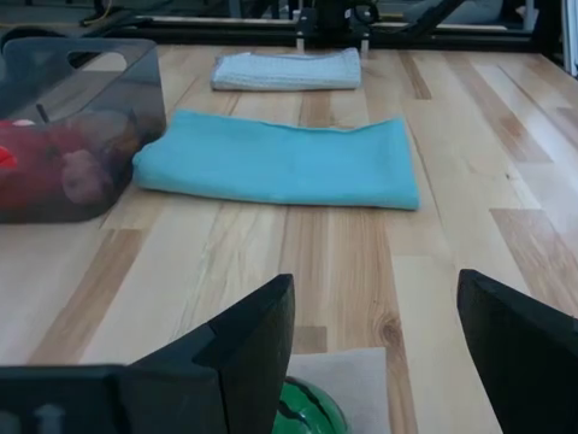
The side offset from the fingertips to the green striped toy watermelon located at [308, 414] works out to 0.8 in left.
